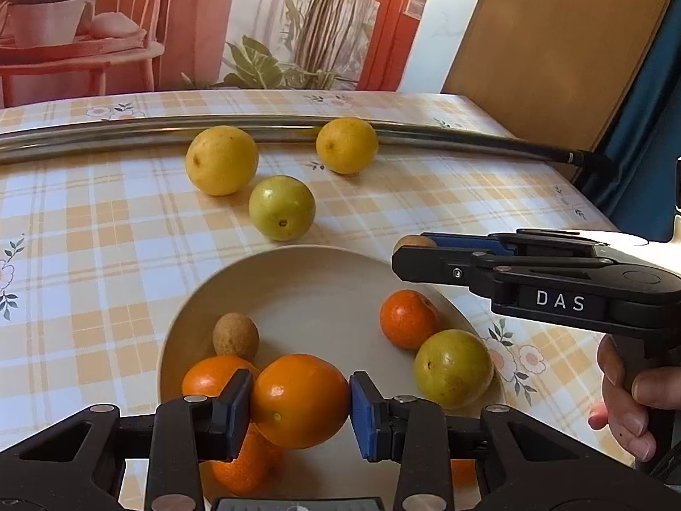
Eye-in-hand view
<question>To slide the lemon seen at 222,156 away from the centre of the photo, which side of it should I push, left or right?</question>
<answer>right</answer>
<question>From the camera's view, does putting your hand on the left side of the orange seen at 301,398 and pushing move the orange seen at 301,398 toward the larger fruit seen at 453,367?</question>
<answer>yes</answer>
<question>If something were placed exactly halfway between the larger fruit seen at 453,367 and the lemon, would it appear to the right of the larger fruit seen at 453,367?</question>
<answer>no</answer>
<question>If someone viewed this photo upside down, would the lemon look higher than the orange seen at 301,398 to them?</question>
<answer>no</answer>
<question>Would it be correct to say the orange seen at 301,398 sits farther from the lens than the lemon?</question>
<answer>no</answer>
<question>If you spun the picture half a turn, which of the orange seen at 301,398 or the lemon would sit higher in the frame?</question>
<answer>the orange</answer>
